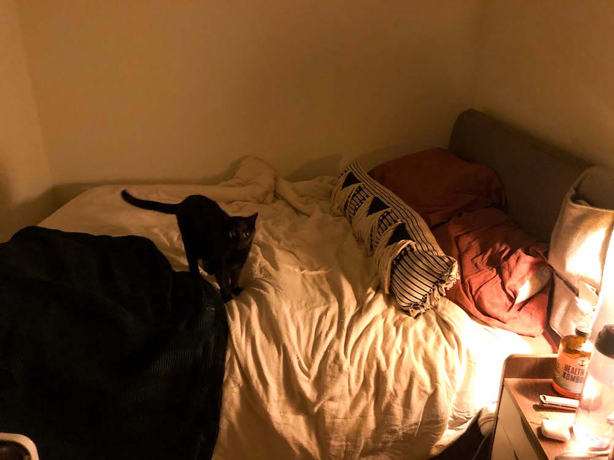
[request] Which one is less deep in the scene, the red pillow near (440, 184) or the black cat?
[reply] The black cat.
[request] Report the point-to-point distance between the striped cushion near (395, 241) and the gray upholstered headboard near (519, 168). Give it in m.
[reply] 0.66 meters.
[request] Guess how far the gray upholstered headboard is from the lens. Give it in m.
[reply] 3.32 meters.
